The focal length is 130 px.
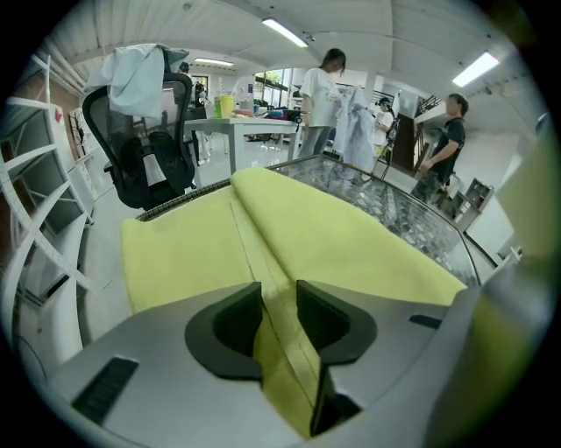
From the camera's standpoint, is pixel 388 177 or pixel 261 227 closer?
pixel 261 227

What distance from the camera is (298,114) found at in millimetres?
680

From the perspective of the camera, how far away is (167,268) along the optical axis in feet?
0.366

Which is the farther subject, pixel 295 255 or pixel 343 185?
pixel 343 185

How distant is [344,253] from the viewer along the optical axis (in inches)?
5.25

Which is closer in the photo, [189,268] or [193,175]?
[189,268]

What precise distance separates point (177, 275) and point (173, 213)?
0.341 ft

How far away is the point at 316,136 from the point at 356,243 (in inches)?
55.03

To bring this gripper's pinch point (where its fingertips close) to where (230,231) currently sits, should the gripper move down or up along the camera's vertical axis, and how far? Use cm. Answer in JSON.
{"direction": "up", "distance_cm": 3.9}

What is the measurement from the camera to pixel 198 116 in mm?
670

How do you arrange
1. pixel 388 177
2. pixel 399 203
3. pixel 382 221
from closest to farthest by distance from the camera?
pixel 382 221, pixel 399 203, pixel 388 177

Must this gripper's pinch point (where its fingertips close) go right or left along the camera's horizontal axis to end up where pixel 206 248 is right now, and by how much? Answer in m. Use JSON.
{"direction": "left", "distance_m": 0.088}

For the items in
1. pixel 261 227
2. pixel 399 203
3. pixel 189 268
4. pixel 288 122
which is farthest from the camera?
pixel 288 122

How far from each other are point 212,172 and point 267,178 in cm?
196.0

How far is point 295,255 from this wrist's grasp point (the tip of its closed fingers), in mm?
28

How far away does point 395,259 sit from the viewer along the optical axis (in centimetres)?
13.5

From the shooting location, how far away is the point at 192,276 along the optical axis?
0.112 meters

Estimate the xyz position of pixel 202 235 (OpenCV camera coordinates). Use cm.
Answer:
(-9.2, 2.0, 14.5)

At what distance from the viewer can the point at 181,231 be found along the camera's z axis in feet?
0.482

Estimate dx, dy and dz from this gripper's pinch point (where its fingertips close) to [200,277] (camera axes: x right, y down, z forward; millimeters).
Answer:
(-87, 6, 7)

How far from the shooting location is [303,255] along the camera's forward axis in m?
0.129

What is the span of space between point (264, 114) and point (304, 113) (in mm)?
257

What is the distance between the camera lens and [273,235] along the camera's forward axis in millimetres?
144

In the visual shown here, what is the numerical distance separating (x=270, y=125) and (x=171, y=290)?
76.1 cm

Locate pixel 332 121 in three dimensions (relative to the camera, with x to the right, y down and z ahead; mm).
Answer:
(553, -1005, 1105)

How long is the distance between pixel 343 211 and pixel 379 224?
61mm

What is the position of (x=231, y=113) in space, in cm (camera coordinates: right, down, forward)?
(-21.8, -50.1, 50.2)
